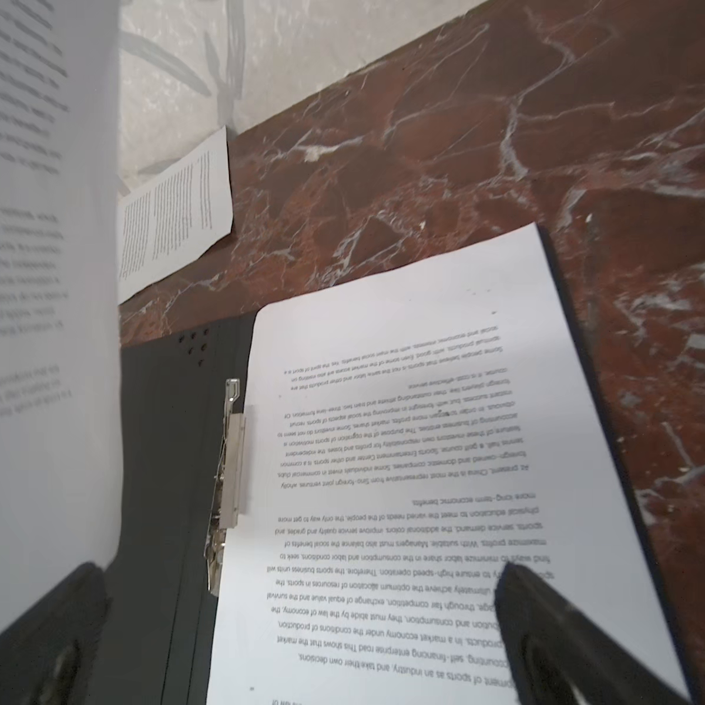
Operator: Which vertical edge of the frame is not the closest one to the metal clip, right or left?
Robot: Right
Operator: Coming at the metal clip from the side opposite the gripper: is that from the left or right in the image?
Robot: Left
